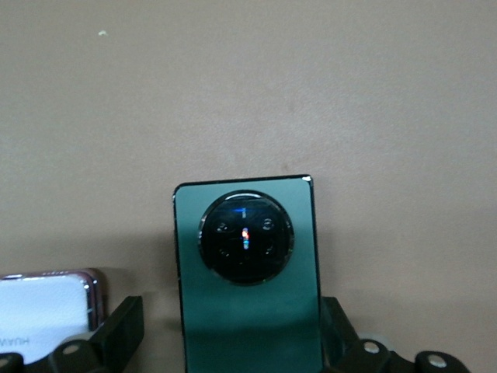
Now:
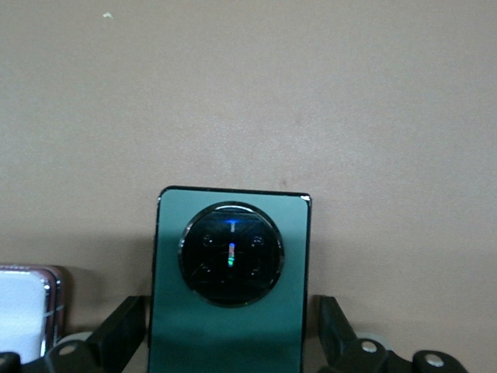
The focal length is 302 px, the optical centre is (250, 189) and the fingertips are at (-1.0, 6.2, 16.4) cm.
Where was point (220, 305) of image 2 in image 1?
[242, 284]
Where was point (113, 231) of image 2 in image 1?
[136, 231]
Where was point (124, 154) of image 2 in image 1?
[136, 159]
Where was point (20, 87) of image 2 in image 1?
[33, 111]
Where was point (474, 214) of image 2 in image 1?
[466, 174]
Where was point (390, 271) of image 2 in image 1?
[393, 236]
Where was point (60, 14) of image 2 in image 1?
[60, 38]
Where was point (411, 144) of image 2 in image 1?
[399, 116]
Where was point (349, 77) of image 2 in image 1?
[334, 60]
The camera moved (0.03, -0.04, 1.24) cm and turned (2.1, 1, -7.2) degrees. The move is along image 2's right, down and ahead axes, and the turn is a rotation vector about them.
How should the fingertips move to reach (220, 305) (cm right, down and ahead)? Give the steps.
In image 1: (242, 284)
Lens distortion: small, but the point shifts too little to triangulate reliably
Depth by eye ≈ 13.2 cm
Right of the camera = (x - centre x) × depth / focal length = (220 - 250) × 13.2 / 302 = -1.3 cm
Down from the camera = (y - centre y) × depth / focal length = (305 - 189) × 13.2 / 302 = 5.1 cm
Offset = (right, down, depth) - fingertips = (-1.3, 5.1, 13.2) - (-1.0, 6.2, 16.4) = (-0.3, -1.1, -3.2) cm
Between the fingers? maybe
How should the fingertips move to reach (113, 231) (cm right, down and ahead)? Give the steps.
In image 1: (136, 231)
Lens distortion: small
Corrected for the turn = (136, 231) rotated by (-2.1, -1, 7.2) degrees = (124, 227)
Parallax in x = 124 - 113 = 11 px
Pixels from centre = 124 - 250 = -126 px
Depth = (focal length × move right - pixels from centre × move ahead) / parallax = (302 × 0.03 - (-126) × 1.24) / 11 = (9.06 - (-156.24)) / 11 = 165.3 / 11 = 15.0 cm
Right of the camera = (x - centre x) × depth / focal length = (113 - 250) × 15.0 / 302 = -6.8 cm
Down from the camera = (y - centre y) × depth / focal length = (231 - 189) × 15.0 / 302 = 2.1 cm
Offset = (right, down, depth) - fingertips = (-6.8, 2.1, 15.0) - (-1.0, 6.2, 16.4) = (-5.8, -4.1, -1.4) cm
Between the fingers? no
